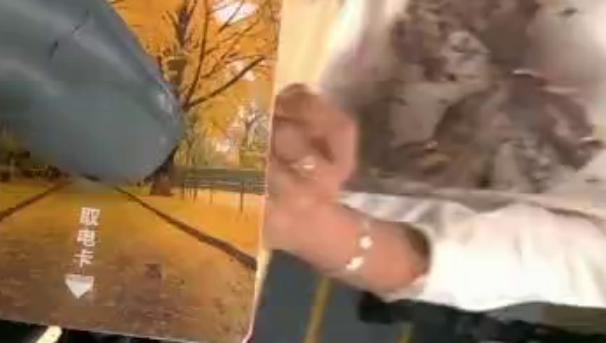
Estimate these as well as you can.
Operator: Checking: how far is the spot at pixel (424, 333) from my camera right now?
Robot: 258.7 centimetres
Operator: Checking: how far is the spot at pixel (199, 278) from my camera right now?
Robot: 11.7 centimetres
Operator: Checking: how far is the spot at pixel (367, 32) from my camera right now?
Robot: 93.9 centimetres
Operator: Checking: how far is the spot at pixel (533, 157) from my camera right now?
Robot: 83.2 centimetres
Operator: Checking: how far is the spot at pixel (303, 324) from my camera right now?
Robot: 200.4 centimetres
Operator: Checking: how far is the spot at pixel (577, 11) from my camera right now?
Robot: 84.8 centimetres
